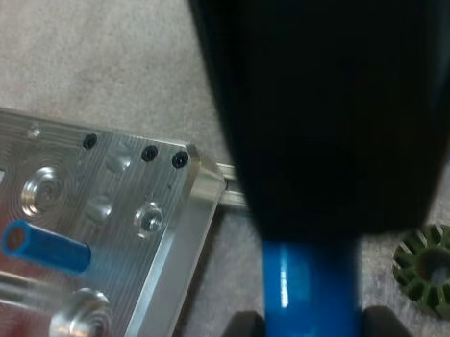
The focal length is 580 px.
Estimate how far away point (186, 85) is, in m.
0.42
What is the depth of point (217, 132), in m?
0.40
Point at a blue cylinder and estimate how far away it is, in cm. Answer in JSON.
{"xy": [27, 241], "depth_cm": 29.0}
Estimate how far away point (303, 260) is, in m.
0.10
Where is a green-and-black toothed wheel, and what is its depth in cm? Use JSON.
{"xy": [439, 272], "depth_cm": 28.1}
